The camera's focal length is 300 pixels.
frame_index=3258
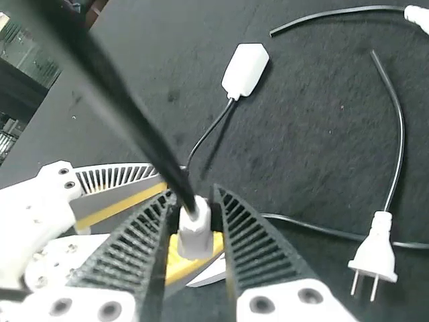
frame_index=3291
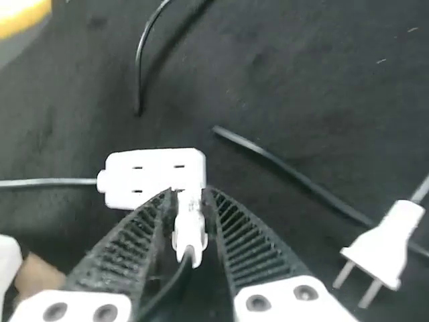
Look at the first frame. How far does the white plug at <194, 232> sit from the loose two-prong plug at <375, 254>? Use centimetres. 11.9
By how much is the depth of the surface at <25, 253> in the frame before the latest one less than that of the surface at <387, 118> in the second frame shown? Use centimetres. 2.2
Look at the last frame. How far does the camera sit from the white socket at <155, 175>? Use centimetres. 14.7
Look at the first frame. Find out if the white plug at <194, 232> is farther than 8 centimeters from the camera Yes
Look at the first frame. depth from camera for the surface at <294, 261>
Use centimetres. 8.9
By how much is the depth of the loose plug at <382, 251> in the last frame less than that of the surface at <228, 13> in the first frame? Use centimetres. 24.4
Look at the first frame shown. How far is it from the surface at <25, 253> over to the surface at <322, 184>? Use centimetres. 18.3
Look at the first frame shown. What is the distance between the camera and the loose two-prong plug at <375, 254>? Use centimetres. 17.4
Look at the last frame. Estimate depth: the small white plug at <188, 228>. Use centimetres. 12.0
